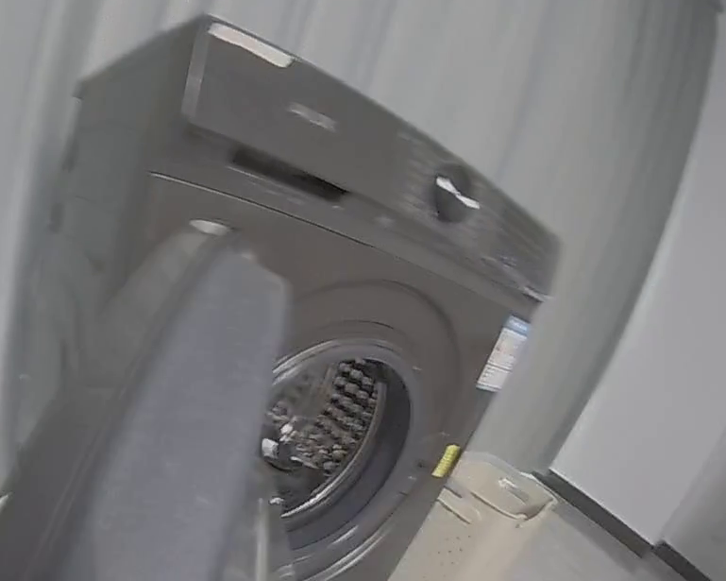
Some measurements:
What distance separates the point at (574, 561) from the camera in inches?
Looks like 75.3 inches.
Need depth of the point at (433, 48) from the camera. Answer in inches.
About 47.8 inches from the camera.
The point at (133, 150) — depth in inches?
15.2 inches from the camera.
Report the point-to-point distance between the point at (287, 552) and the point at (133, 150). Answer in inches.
About 20.8 inches.
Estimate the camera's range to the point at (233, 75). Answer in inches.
Depth: 14.4 inches.
